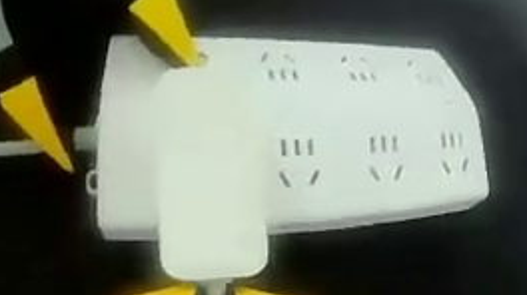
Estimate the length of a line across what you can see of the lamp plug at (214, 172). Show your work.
True size ~ 3.7 cm
Edges: (154, 175), (269, 171)
Size in pixels = sqrt((269 - 154)**2 + (175 - 171)**2) = 115 px
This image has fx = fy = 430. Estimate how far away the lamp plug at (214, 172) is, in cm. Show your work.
Depth = focal length * true size / size in pixels = 430 * 3.7 / 115 = 13.8 cm
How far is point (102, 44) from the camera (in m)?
0.24
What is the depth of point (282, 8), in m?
0.28
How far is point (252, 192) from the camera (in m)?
0.13
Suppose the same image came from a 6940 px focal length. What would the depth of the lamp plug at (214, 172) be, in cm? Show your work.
Depth = focal length * true size / size in pixels = 6940 * 3.7 / 115 = 223.3 cm
